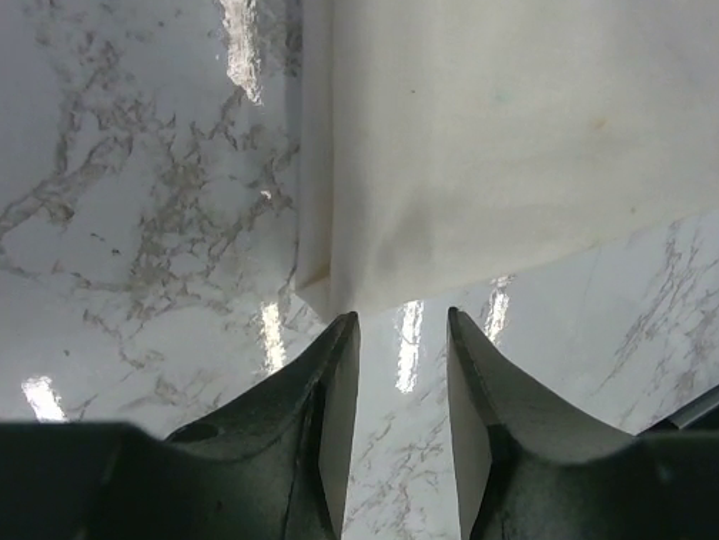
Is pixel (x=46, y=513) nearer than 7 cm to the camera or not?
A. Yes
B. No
A
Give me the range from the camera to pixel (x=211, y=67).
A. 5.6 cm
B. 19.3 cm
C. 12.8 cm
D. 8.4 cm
C
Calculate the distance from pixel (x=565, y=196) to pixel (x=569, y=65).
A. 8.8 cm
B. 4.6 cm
B
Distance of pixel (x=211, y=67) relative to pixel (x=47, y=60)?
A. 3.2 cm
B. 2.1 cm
A
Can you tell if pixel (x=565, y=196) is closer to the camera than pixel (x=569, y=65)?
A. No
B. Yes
A
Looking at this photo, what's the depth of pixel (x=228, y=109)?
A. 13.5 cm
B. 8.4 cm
A
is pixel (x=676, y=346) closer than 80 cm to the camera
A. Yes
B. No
A
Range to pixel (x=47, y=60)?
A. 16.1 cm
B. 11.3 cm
B
